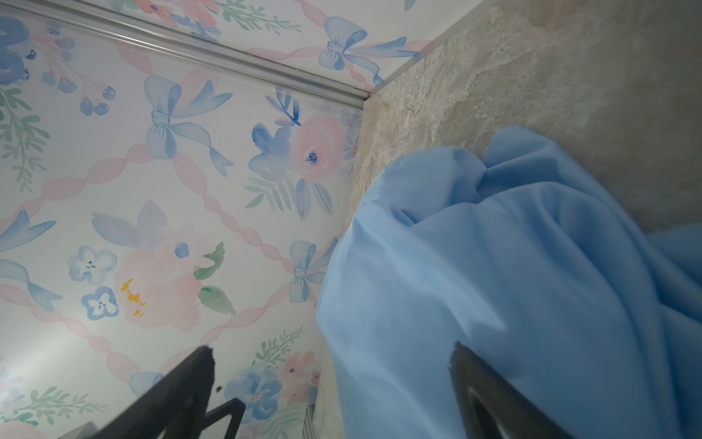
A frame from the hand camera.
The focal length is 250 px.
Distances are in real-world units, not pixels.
[request] dist the spot at (222, 409) to the spot at (432, 144)? Tell me briefly.
[reply] They're about 343 mm apart.
[request] I'd like the distance from the camera to the spot at (140, 122). Tell me briefly.
[reply] 465 mm.
[request] Between the spot at (432, 144) and the spot at (221, 95), which is nearer the lens? Tell me briefly.
[reply] The nearer one is the spot at (432, 144).
